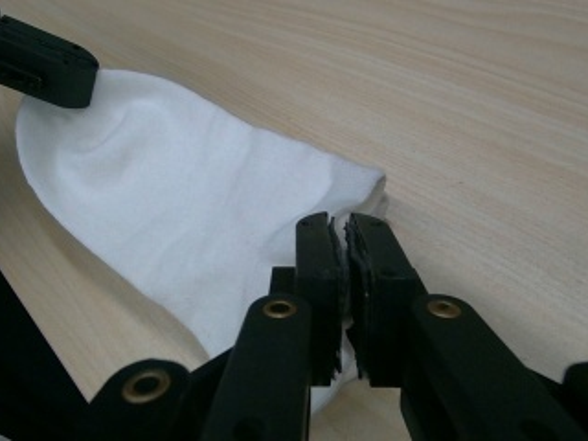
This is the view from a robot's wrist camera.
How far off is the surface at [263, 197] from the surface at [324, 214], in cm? 4.6 cm
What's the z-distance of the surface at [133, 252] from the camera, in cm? 16.4 cm
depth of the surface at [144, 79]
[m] 0.184 m
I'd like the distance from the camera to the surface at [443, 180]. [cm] 16.5 cm
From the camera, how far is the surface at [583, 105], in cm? 16.4 cm
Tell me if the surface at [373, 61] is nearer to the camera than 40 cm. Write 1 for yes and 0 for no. 1
